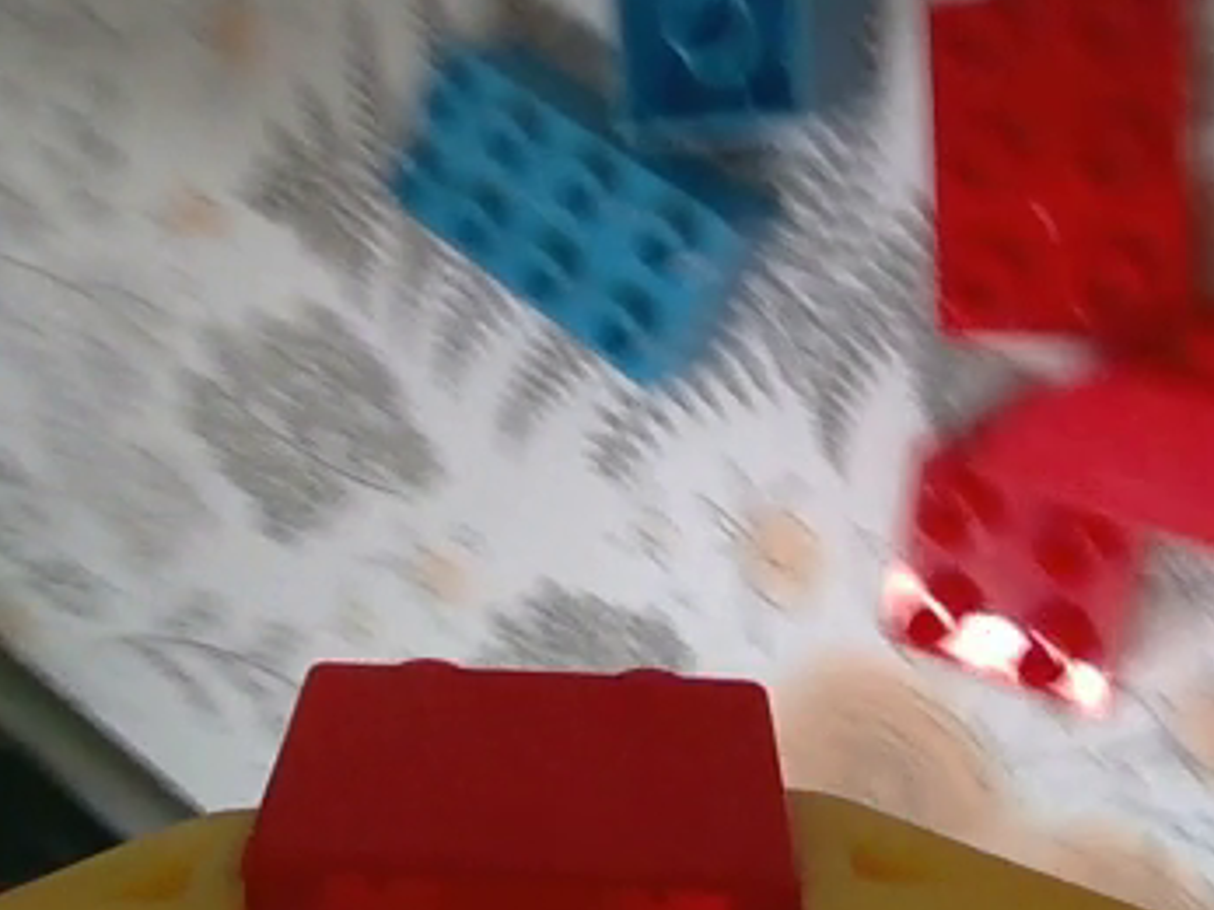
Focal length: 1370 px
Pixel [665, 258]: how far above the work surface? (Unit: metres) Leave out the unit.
0.020
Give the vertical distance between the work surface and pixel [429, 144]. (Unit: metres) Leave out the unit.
0.020
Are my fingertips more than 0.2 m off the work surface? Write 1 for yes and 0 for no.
0
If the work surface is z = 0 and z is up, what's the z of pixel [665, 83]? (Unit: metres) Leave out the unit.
0.018
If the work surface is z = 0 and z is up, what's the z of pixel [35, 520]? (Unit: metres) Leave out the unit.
0.000
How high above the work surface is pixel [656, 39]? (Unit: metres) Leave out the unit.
0.018
